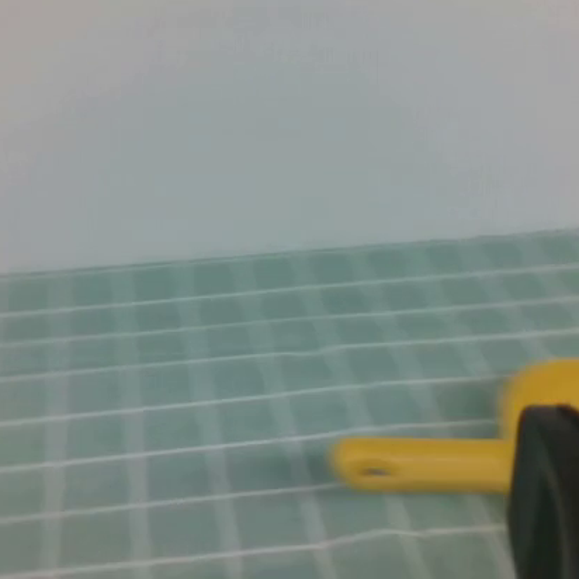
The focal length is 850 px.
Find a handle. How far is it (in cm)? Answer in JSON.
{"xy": [370, 463], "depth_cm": 48.1}
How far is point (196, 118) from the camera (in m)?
0.68
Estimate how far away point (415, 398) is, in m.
0.62
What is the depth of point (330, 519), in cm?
52.2
